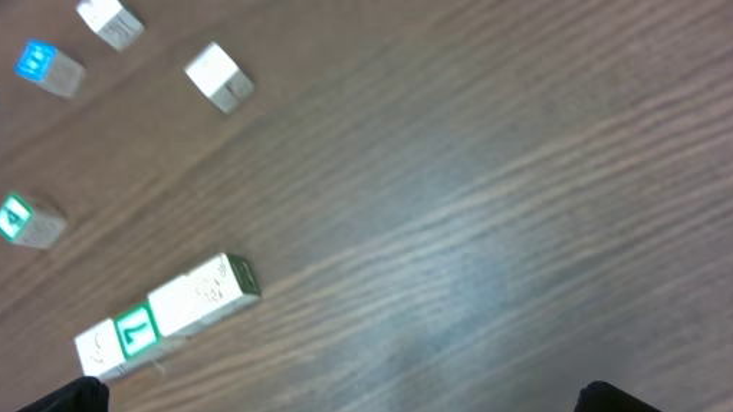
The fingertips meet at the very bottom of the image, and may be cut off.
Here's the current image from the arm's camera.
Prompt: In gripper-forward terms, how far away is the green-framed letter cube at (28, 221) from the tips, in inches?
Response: 9 in

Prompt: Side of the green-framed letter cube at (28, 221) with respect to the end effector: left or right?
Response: left

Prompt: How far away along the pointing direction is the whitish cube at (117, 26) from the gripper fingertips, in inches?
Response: 13 in

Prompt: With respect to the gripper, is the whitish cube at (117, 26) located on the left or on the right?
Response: left

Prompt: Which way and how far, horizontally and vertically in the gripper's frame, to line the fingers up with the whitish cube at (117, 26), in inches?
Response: left: 7 in, up: 3 in

